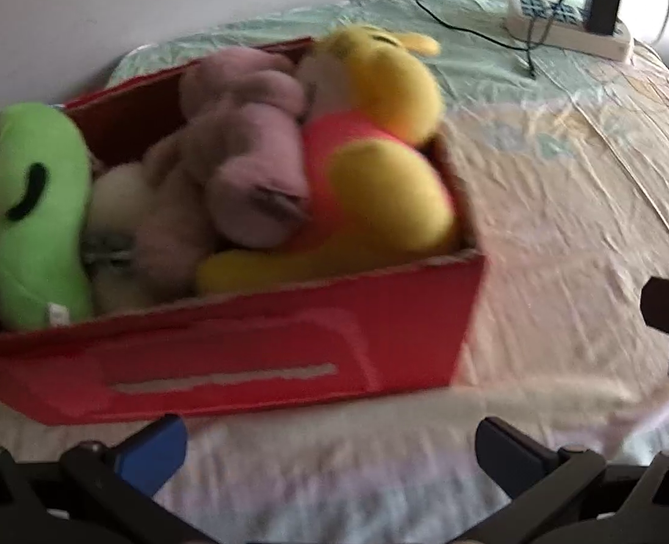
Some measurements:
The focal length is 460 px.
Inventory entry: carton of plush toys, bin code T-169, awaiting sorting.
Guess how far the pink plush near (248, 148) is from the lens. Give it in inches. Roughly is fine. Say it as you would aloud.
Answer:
seven inches
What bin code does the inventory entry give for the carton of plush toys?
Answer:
Bin code T-169
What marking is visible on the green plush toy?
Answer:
It has a curved black mark on it.
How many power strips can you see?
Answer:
There is one power strip in view.
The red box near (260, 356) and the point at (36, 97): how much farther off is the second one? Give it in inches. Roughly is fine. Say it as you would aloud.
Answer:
seventeen inches
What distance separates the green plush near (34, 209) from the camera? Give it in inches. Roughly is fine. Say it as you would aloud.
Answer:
seven inches
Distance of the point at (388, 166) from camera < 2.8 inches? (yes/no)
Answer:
no
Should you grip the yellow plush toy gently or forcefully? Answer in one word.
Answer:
Gently
